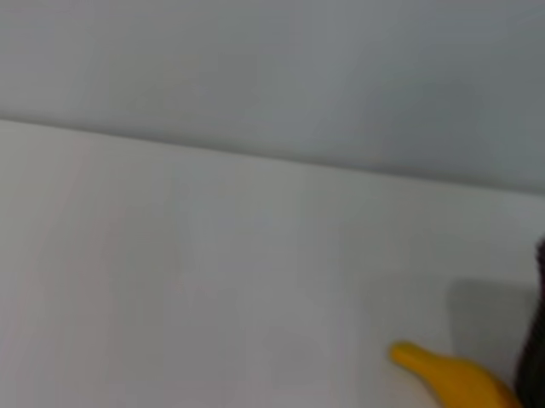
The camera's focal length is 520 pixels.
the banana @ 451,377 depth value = 33 cm
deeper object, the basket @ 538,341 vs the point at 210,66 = the point at 210,66
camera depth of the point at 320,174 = 48 cm
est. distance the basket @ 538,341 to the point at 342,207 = 19 cm
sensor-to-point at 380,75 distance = 45 cm
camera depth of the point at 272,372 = 33 cm
